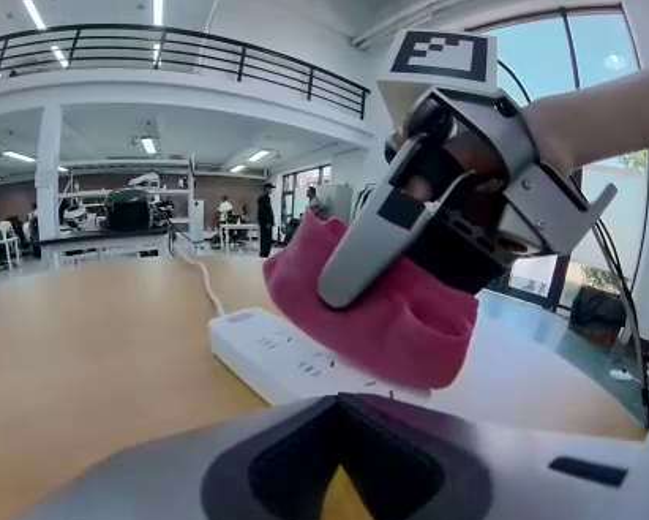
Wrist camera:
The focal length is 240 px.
point [520, 267] vs point [199, 359] depth delta (metres) = 3.08
point [256, 97] vs point [435, 297] depth delta (metres) = 3.25
point [289, 198] vs point [357, 195] depth delta (metres) = 0.93
depth of point [371, 138] (metres) = 4.90
d(point [289, 198], point [520, 267]) (metres) = 5.45
